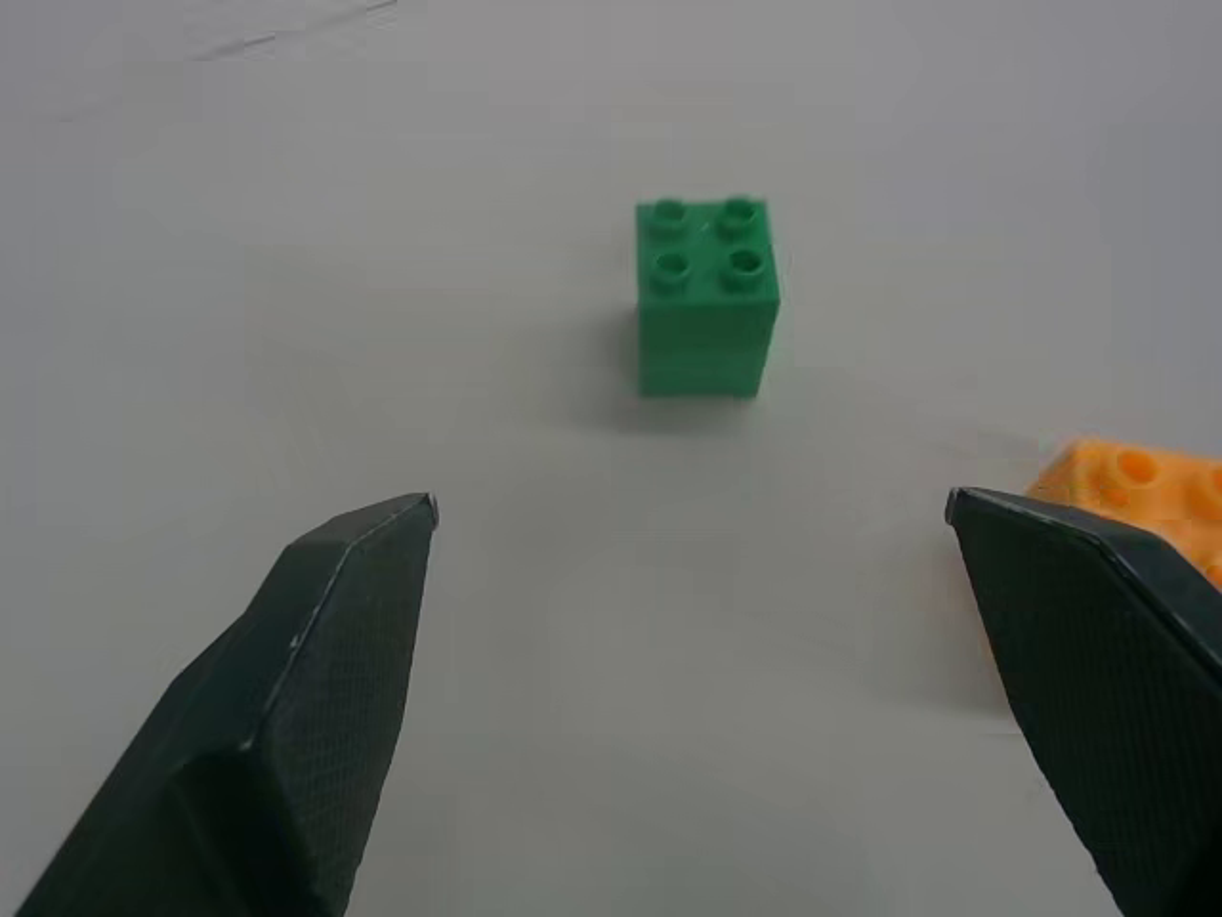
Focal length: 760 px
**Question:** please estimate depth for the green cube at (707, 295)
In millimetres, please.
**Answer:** 154 millimetres.

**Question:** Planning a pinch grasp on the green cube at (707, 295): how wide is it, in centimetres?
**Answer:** 2.8 centimetres.

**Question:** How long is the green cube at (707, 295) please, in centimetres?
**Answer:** 4.4 centimetres.

